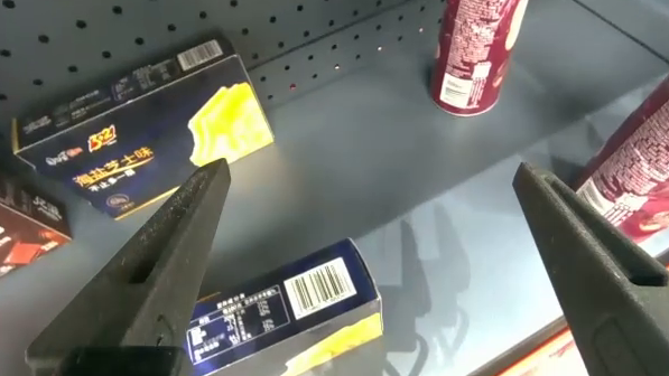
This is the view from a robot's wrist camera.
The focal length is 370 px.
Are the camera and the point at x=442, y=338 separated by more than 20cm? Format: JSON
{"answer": true}
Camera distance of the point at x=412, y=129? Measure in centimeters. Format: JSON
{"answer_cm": 34.3}
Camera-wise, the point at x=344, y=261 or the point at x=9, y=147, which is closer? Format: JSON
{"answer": "point at x=344, y=261"}
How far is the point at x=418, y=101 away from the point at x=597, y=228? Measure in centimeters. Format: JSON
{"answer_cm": 28.5}
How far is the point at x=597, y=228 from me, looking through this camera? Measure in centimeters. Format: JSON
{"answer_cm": 9.0}
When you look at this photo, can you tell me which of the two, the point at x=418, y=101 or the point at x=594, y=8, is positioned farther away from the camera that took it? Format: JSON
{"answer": "point at x=594, y=8"}
